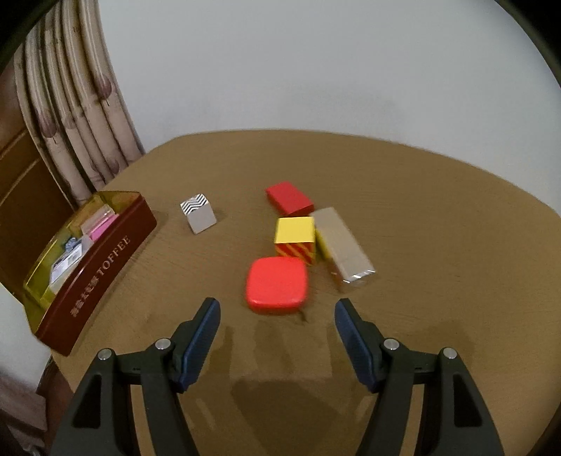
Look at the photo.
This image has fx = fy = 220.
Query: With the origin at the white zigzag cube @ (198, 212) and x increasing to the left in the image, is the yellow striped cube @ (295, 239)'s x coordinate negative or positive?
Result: negative
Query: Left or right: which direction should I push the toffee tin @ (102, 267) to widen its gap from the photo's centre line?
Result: left
